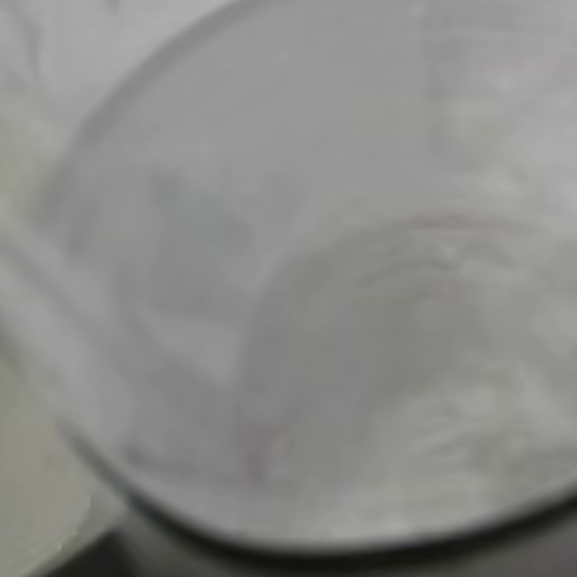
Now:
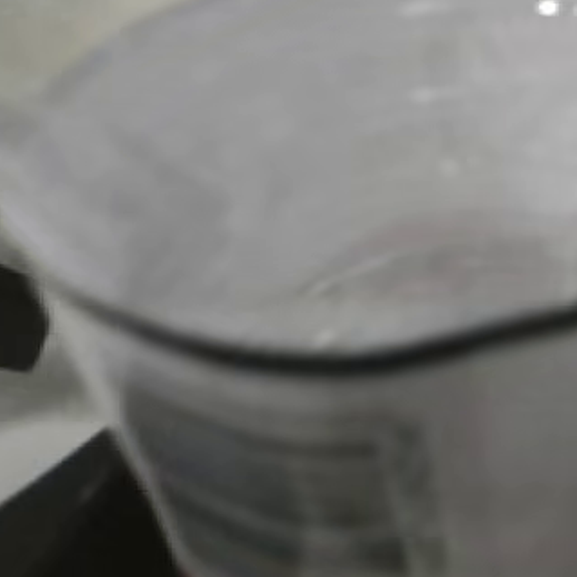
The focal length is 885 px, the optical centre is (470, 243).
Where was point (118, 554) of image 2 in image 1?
on the gripper
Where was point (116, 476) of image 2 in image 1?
on the gripper
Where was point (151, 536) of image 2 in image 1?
on the gripper
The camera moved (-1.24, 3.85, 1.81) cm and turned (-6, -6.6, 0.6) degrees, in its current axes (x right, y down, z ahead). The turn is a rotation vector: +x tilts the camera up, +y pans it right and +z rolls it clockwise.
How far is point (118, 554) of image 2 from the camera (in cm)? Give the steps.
In image 1: it moves with the camera, so can't triangulate
Depth by eye ≈ 9.3 cm
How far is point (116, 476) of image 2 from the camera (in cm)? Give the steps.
In image 1: it moves with the camera, so can't triangulate
Depth by eye ≈ 9.2 cm
